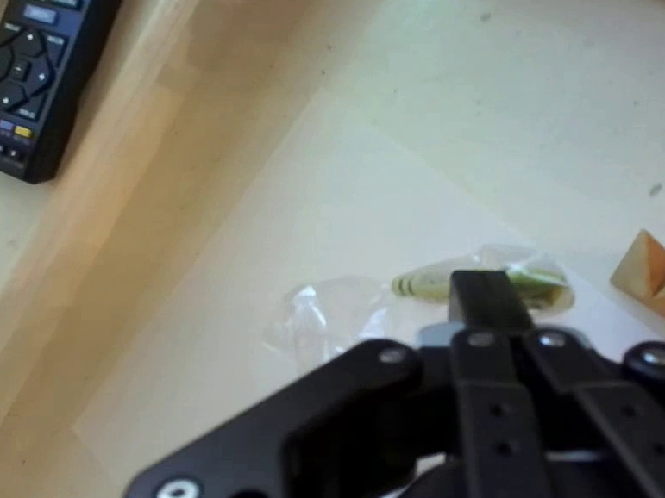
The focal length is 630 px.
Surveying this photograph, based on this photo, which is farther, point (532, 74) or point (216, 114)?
point (216, 114)

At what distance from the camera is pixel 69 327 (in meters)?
0.35

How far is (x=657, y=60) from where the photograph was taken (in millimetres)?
251

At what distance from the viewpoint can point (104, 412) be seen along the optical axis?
331 mm

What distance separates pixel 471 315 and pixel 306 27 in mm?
224

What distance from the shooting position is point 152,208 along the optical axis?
33.9cm

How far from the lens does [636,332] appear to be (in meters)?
0.24

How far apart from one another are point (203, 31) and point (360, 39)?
83 millimetres

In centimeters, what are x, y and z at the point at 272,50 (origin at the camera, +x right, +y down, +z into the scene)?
(-3.0, -10.2, 32.5)

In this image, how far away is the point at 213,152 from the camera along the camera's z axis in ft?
1.08

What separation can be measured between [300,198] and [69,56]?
115 mm

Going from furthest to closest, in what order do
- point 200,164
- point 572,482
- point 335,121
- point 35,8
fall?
point 200,164, point 335,121, point 35,8, point 572,482

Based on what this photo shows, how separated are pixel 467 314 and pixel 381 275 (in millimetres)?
143

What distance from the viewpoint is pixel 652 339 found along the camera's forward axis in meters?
0.24

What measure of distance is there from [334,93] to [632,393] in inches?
9.23

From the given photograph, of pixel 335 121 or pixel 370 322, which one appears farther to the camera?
pixel 335 121

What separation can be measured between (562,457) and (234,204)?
0.25 meters

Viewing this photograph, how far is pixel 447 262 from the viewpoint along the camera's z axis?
26.8 cm

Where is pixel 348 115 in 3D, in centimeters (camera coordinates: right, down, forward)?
(0.8, -6.4, 30.2)

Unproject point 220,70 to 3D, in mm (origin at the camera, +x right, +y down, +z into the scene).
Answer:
(-59, -94, 335)

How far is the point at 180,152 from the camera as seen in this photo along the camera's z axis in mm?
338

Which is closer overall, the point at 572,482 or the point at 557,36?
the point at 572,482

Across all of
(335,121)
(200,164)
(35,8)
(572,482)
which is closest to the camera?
(572,482)
